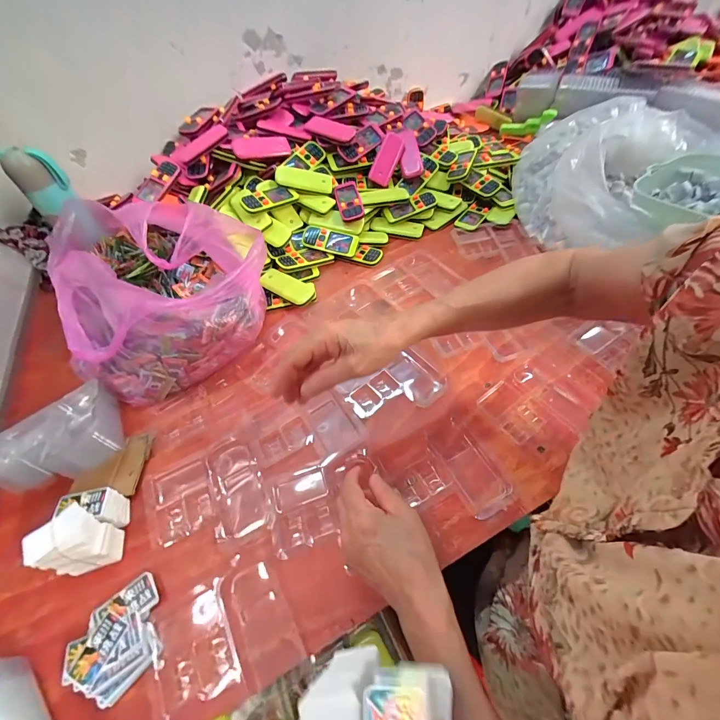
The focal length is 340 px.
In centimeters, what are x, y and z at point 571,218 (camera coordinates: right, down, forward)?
(35.1, -23.5, 56.1)

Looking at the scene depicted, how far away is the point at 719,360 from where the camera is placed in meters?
0.21

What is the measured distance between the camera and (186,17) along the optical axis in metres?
0.60

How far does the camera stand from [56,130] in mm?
653

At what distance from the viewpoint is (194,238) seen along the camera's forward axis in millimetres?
517

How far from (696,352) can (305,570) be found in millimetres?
376

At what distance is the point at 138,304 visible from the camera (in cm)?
43.6

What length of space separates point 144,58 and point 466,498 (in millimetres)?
960

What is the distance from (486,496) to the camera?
0.38m

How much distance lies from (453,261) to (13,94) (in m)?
0.85

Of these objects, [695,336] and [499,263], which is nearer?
[695,336]

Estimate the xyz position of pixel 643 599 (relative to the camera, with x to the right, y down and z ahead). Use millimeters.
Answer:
(142, 120, 169)

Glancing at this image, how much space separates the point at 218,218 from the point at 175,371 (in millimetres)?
233

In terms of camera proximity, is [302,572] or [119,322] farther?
[119,322]

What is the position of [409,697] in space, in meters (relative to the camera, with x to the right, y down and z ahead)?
(0.024, 0.166, 0.166)

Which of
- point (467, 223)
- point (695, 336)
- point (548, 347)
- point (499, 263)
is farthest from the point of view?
point (467, 223)

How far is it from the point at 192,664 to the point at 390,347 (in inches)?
13.44

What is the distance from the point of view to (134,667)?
0.31 meters

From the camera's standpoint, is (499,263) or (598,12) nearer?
(499,263)

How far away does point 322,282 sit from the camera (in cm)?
60.8

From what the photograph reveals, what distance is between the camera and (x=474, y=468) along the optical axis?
0.40 m

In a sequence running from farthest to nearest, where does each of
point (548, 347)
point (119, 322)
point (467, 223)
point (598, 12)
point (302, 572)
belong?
point (598, 12), point (467, 223), point (548, 347), point (119, 322), point (302, 572)

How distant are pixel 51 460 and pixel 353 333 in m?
0.36
